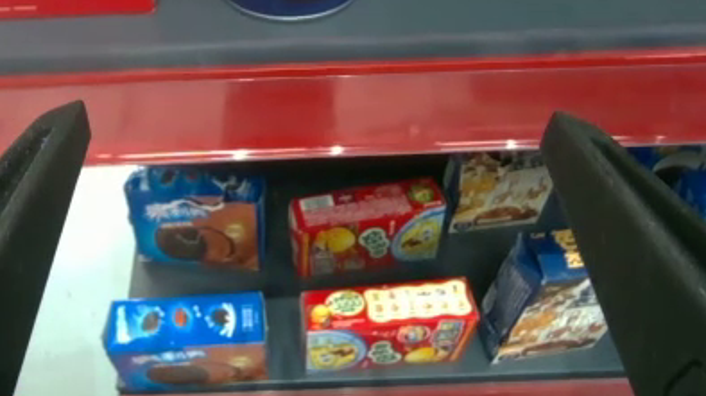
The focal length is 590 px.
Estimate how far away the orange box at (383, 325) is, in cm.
46.4
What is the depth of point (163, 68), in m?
0.226
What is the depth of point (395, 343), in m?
0.475
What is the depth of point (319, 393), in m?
0.491
